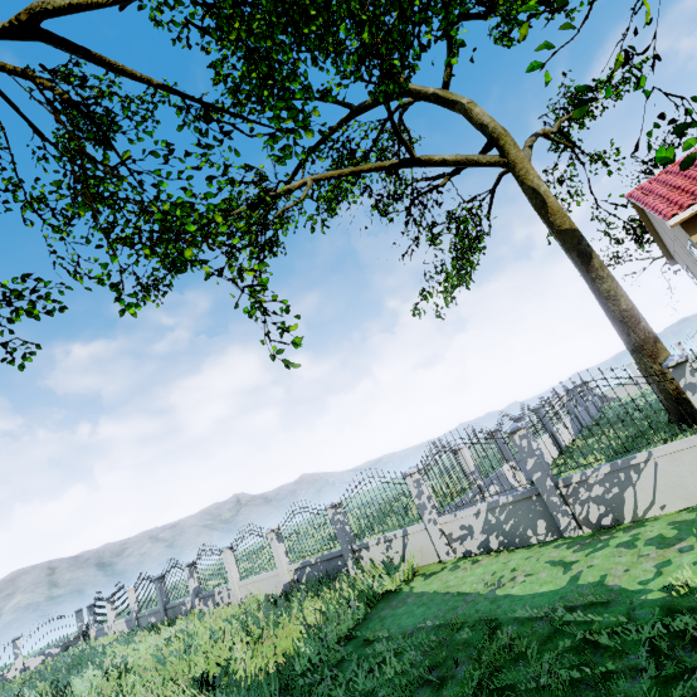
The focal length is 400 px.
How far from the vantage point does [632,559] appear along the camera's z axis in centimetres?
625

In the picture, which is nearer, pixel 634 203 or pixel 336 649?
pixel 336 649

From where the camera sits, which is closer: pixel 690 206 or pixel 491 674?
pixel 491 674

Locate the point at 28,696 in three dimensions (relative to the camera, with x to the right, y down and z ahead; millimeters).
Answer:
(-12321, 13291, 16043)

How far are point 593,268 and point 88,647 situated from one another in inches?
1191

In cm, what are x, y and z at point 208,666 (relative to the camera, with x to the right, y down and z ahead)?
(-326, 730, 968)

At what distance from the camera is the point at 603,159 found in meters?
25.5

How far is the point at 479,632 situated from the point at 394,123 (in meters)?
17.6

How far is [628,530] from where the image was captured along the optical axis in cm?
748

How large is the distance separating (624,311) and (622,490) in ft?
29.7

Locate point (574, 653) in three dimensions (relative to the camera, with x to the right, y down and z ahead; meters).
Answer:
(2.52, 3.38, 4.72)

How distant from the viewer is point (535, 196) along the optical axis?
629 inches

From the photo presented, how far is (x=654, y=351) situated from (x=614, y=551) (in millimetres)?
10476

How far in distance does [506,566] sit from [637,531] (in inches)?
95.0

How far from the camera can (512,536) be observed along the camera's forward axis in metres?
9.46

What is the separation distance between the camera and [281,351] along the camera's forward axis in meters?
7.82

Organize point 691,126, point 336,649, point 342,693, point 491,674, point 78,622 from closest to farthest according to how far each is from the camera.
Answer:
point 691,126 → point 491,674 → point 342,693 → point 336,649 → point 78,622

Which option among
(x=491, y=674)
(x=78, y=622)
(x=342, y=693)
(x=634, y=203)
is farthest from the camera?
(x=78, y=622)

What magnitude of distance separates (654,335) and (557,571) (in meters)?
11.4

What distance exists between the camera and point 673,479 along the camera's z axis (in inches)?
300

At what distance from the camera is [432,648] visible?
6.28 metres

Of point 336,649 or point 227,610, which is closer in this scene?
point 336,649

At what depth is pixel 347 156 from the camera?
71.8 feet
